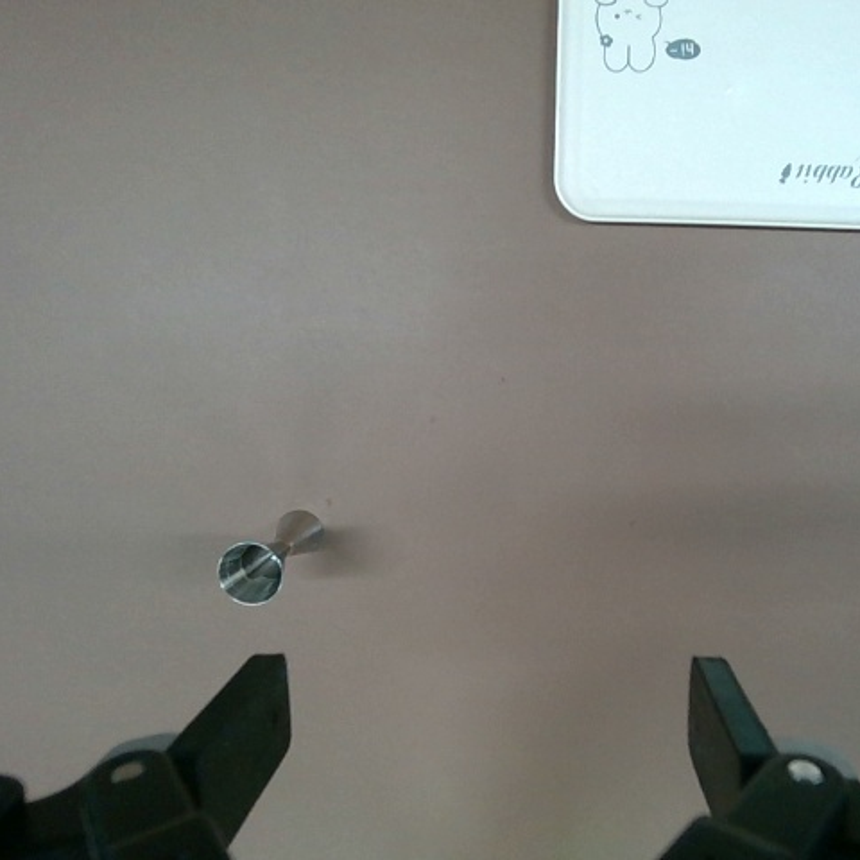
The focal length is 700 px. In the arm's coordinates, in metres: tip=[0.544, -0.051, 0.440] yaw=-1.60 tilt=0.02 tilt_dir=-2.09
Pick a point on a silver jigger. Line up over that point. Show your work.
Silver jigger: at (249, 568)
Where the gripper would land: (513, 459)
Gap right in the picture ~ -0.194 m
Gap up in the picture ~ -0.063 m
Picture right, in the arm's axes = (cos(yaw), sin(yaw)) = (cos(-1.60), sin(-1.60)) = (-0.029, -1.000)
Picture up, in the arm's axes = (-sin(yaw), cos(yaw)) = (1.000, -0.029)
Move = gap right * picture right + gap up * picture up = -0.194 * (-0.029, -1.000) + (-0.063) * (1.000, -0.029) = (-0.057, 0.196) m
Goal = tip + move = (0.544, -0.051) + (-0.057, 0.196) = (0.487, 0.145) m
Distance to move = sqrt((-0.057)**2 + 0.196**2) = 0.204 m
Lined up before the move (within 0.02 m)? 0.204 >= 0.02, so no
